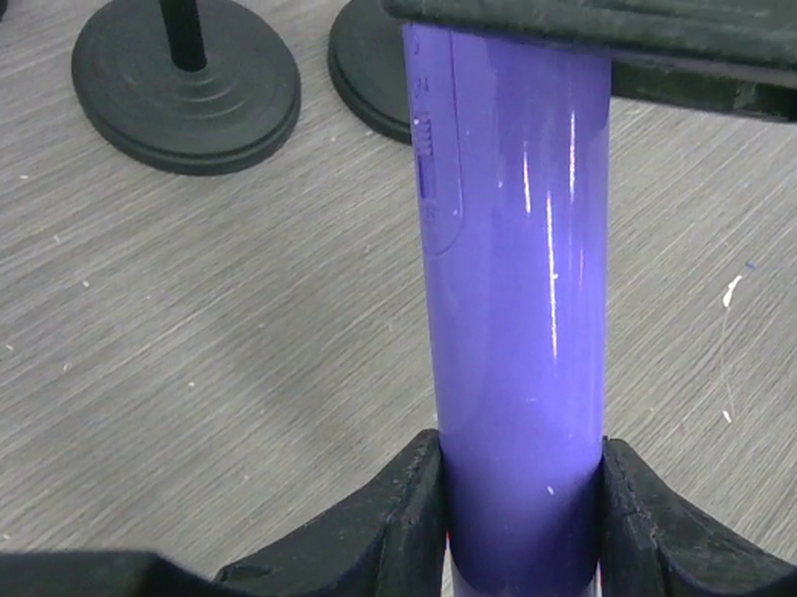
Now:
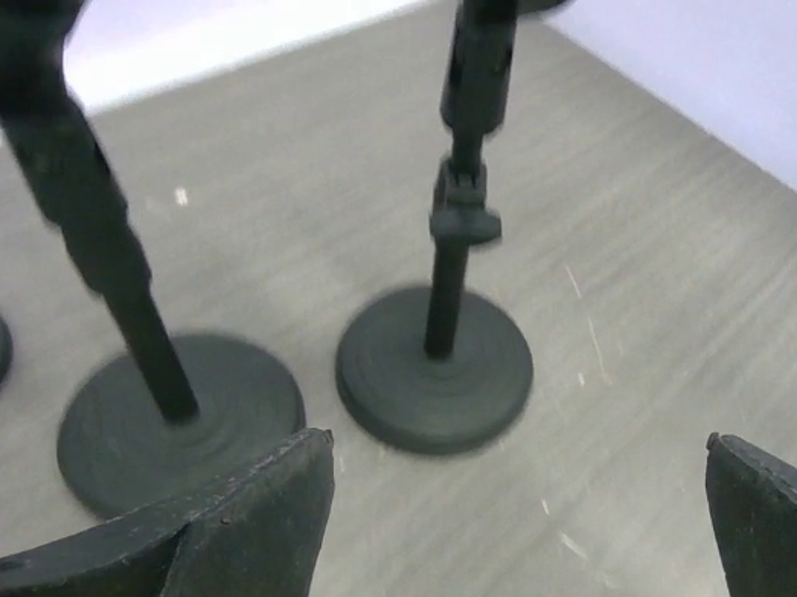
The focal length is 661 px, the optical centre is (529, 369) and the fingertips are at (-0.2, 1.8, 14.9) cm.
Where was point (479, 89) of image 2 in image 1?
out of view
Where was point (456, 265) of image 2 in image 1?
out of view
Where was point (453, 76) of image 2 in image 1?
out of view
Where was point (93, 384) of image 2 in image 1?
[100, 16]
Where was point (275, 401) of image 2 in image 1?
[275, 70]
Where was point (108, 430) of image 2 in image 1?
[122, 62]
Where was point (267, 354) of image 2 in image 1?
[265, 24]
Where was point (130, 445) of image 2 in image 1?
[144, 80]
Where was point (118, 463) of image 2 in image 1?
[133, 94]
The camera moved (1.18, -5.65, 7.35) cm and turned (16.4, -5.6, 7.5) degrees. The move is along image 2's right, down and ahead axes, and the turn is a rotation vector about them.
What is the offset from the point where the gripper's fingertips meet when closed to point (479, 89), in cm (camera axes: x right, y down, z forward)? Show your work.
Same point in image 1: out of view, so can't triangulate
Depth by eye ~ 22.8 cm
Right of the camera ~ -1.8 cm
Down from the camera ~ -9.8 cm
From the fingertips = (right, down, depth) - fingertips = (-1.8, -9.8, 22.8) - (-0.2, 1.8, 14.9) = (-1.6, -11.6, 7.9) cm
Is that point where the fingertips would close? no
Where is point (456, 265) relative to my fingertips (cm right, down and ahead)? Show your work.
Same point in image 1: out of view, so can't triangulate
Depth by eye ~ 29.2 cm
Right of the camera = (x - centre x) * depth / focal length = (456 - 529) * 29.2 / 661 = -3.2 cm
Down from the camera = (y - centre y) * depth / focal length = (265 - 369) * 29.2 / 661 = -4.6 cm
From the fingertips = (right, down, depth) - fingertips = (-3.2, -4.6, 29.2) - (-0.2, 1.8, 14.9) = (-3.0, -6.4, 14.3) cm
Is that point where the fingertips would close? no
